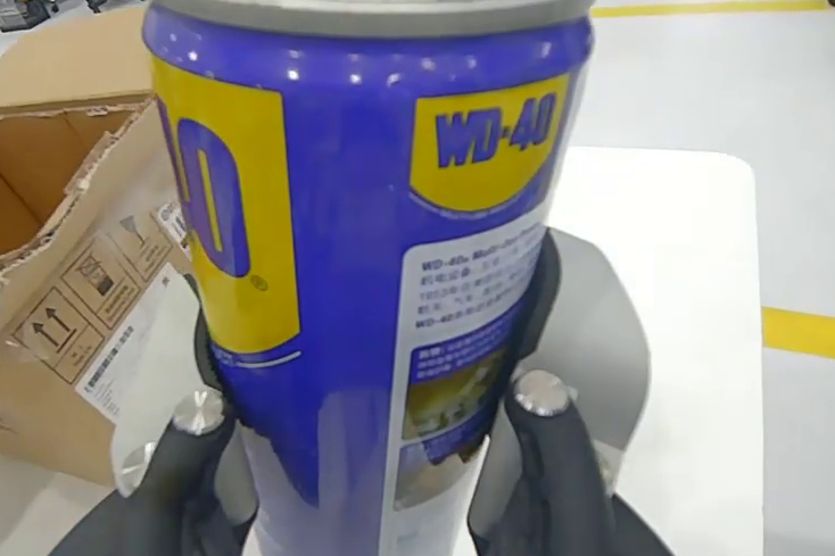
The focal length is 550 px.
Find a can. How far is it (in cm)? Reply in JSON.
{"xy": [364, 209], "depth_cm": 6.8}
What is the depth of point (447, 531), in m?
0.12
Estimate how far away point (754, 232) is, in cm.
37.8
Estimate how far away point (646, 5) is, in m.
2.36
